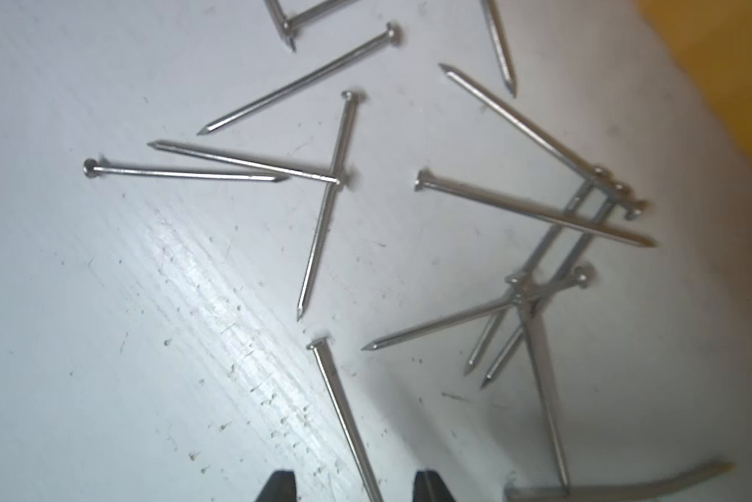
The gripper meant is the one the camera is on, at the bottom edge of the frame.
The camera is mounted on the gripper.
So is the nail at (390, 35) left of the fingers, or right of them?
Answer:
Looks like right.
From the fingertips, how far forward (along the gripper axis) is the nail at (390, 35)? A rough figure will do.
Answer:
Estimated 8 cm.
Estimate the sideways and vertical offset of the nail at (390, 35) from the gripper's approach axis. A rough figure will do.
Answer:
Move 1 cm right and 10 cm up.
